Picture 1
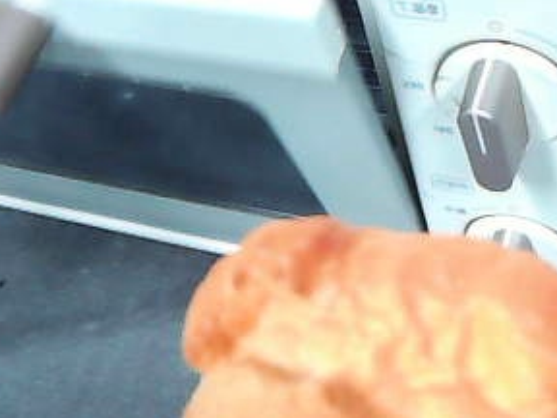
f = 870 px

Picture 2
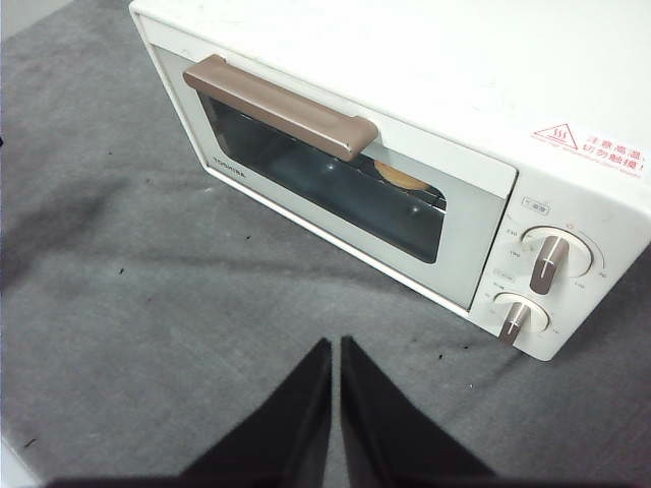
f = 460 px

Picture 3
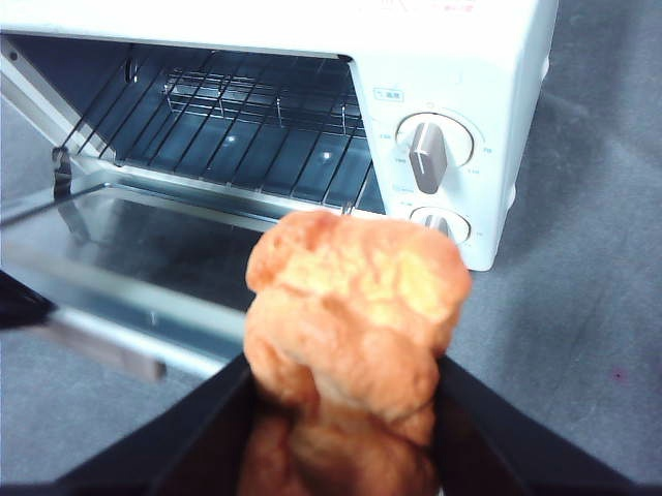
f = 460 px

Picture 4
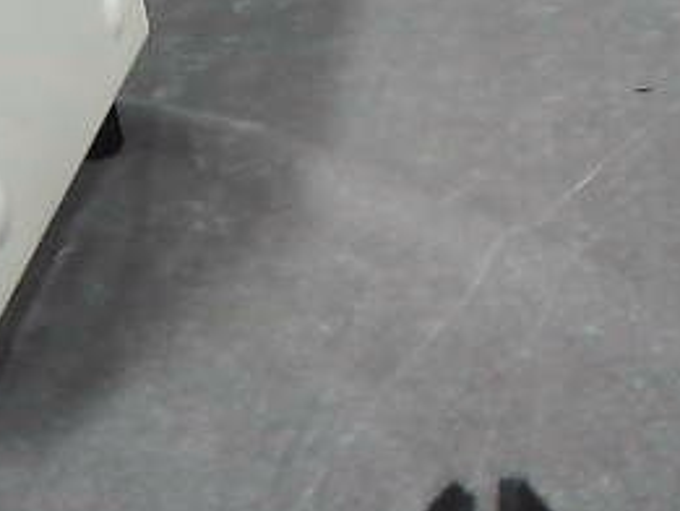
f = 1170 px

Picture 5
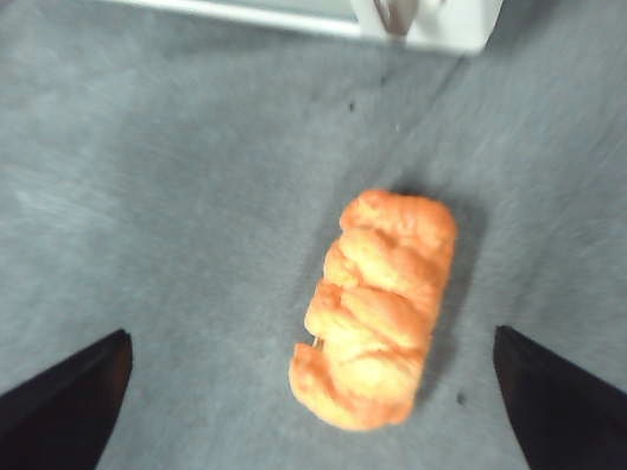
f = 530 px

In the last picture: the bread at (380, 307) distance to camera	23 cm
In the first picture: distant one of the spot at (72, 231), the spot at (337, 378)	the spot at (72, 231)
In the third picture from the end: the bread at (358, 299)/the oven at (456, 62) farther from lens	the oven
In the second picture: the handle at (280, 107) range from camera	28 cm
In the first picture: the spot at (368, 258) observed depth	10 cm
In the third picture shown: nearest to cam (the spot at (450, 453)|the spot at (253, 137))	the spot at (450, 453)
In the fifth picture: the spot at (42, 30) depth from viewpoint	40 cm
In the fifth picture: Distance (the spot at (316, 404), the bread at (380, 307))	5 cm
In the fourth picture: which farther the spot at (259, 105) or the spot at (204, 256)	the spot at (259, 105)
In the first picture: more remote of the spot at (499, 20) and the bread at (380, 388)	the spot at (499, 20)
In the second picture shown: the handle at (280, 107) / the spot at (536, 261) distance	17 cm
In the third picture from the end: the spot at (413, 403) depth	9 cm
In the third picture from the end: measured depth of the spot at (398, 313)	9 cm
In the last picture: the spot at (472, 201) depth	27 cm
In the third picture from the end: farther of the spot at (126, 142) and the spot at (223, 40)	the spot at (126, 142)
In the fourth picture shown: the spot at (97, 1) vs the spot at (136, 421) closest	the spot at (136, 421)
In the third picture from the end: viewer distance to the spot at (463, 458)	9 cm
